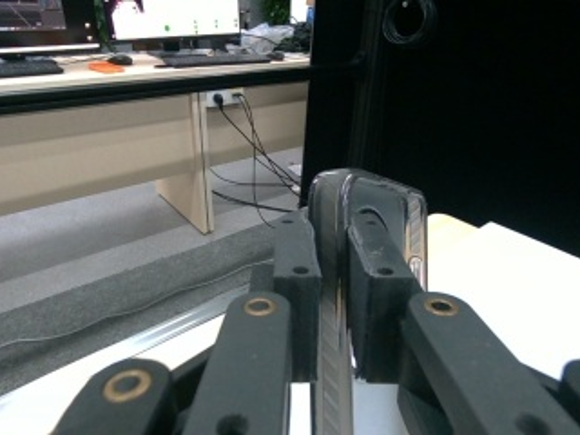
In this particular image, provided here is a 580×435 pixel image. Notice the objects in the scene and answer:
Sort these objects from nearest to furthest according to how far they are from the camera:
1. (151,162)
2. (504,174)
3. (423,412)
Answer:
1. (423,412)
2. (504,174)
3. (151,162)

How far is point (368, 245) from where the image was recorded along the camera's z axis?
0.088m

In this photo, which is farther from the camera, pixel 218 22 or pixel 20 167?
pixel 218 22

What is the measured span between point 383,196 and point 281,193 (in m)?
2.140

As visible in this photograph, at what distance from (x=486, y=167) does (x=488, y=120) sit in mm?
143

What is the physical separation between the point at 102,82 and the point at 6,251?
4.078ft

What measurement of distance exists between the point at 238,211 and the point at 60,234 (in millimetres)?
847

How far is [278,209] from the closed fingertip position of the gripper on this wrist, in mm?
1975

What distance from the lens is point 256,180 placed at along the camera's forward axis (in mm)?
2369

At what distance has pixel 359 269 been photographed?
0.082 metres

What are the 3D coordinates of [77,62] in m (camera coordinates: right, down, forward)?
(-0.809, -0.589, 1.493)

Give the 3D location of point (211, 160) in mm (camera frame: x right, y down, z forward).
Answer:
(-344, -250, 1727)

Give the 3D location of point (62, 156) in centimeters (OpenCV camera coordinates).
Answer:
(-79.8, -21.3, 138.2)

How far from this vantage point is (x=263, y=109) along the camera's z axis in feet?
5.805

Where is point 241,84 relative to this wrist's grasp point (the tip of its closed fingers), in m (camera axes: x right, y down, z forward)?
(-0.147, -0.389, 1.015)

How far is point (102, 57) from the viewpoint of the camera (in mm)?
1595

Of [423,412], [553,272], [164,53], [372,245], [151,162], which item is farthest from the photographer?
[164,53]

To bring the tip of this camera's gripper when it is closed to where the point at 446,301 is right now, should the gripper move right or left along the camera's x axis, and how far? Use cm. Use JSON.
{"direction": "right", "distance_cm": 1.8}

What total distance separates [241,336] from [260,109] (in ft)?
5.820

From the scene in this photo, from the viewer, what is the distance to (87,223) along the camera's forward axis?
6.388 feet

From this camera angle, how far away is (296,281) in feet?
0.260

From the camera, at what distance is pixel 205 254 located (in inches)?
68.12

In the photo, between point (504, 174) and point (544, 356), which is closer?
point (544, 356)

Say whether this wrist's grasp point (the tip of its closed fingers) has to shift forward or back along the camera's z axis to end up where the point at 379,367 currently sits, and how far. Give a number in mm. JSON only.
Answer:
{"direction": "back", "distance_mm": 34}

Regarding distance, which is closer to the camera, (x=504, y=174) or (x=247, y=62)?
(x=504, y=174)

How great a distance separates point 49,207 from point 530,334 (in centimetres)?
226.2

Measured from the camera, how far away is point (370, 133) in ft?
4.833
